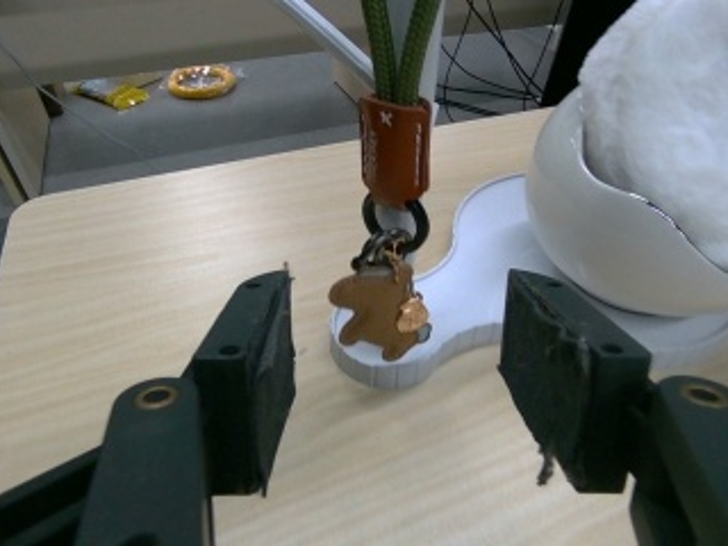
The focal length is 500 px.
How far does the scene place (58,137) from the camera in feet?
5.716

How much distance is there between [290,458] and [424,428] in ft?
0.199

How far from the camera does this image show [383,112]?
0.160 metres

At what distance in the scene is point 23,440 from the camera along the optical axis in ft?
0.694

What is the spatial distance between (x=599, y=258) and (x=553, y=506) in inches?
4.30

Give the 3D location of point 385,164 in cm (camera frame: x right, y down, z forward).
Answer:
(0.8, -3.8, 17.2)

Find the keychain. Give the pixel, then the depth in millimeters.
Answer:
(385, 308), 208 millimeters

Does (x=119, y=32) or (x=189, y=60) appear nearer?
(x=119, y=32)

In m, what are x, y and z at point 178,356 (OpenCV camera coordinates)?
(-0.094, 0.042, 0.249)

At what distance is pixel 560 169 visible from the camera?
0.230 m

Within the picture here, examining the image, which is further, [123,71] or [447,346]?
[123,71]

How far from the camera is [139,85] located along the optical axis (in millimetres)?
2063

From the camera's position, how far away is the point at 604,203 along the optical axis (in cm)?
21.2

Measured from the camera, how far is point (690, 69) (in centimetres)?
20.4

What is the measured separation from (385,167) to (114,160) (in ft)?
5.622

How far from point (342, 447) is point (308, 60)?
7.962ft

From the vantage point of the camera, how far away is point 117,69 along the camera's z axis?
4.327 feet

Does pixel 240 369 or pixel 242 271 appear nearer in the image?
pixel 240 369
